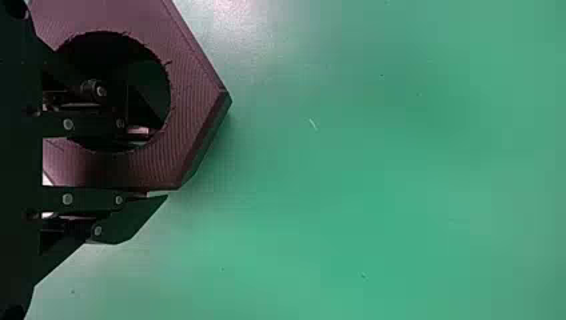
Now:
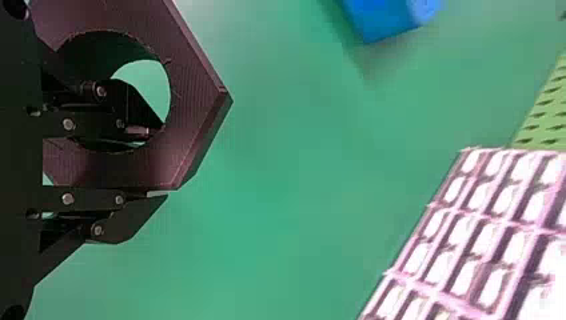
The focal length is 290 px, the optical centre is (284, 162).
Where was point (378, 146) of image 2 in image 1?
out of view
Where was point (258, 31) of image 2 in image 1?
out of view
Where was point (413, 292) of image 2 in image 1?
out of view
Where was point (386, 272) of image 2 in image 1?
out of view
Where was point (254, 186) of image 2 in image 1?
[490, 156]
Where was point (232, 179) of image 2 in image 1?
[461, 149]
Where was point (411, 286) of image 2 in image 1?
out of view
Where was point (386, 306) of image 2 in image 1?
out of view
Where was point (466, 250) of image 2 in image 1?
out of view
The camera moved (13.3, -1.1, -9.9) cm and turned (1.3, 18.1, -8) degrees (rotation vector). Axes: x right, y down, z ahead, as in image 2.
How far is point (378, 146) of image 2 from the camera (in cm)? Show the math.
Match in image 1: out of view, so can't triangulate
Depth by eye: about 50.4 cm
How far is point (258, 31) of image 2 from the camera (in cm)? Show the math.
Match in image 1: out of view, so can't triangulate
Depth by eye: about 37.6 cm
